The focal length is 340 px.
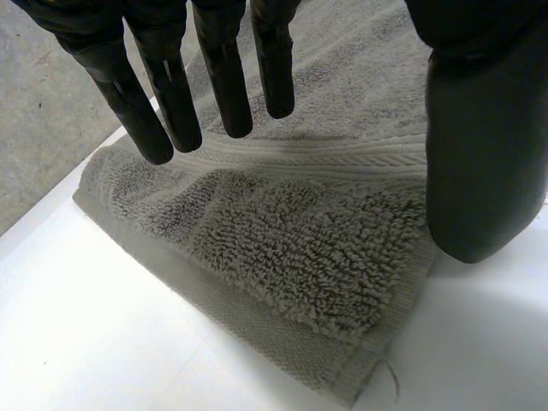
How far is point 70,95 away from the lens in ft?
1.769

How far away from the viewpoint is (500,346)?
9.4 centimetres

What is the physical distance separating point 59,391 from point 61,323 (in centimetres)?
5.6

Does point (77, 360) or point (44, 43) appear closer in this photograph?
point (77, 360)

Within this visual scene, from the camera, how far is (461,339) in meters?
0.100

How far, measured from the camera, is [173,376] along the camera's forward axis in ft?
0.440

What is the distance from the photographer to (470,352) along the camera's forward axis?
96mm

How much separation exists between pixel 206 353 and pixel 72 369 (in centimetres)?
8.8

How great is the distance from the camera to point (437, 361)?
0.321ft

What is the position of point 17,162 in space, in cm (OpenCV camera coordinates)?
(-39.9, -7.2, 51.7)

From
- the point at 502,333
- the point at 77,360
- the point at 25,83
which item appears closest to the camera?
the point at 502,333

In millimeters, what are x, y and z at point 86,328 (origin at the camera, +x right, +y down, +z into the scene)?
(-107, 68, 189)

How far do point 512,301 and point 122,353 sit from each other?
16.0 cm

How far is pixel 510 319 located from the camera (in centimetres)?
9.8

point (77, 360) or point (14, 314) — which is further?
point (14, 314)

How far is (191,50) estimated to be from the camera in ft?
2.082

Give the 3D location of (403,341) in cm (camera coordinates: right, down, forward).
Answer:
(4.0, 4.1, 10.4)

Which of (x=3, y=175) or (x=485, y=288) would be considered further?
(x=3, y=175)

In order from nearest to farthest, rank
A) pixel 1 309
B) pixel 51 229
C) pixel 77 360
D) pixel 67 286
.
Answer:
pixel 77 360 → pixel 67 286 → pixel 1 309 → pixel 51 229

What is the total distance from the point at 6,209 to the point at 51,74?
8.74 inches

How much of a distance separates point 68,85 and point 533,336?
2.106 ft

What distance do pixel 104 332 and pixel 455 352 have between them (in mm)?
165

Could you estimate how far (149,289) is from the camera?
0.181m
